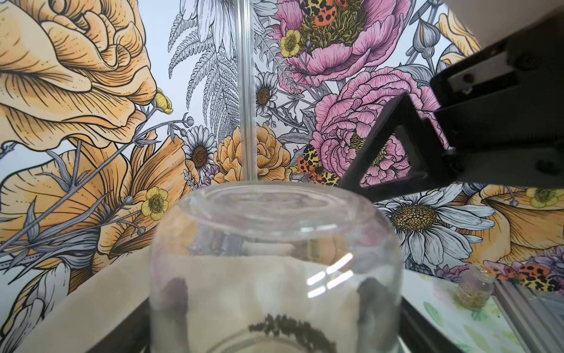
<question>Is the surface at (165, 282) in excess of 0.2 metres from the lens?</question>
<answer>no</answer>
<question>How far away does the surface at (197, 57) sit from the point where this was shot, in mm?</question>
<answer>It's 444 millimetres away.</answer>
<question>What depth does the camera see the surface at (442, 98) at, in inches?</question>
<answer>About 5.0 inches from the camera.</answer>
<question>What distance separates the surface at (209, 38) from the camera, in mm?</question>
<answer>Roughly 471 millimetres from the viewpoint.</answer>
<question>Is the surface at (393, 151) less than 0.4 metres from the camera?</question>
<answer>no</answer>
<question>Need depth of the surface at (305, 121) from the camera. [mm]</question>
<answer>It's 593 millimetres away.</answer>
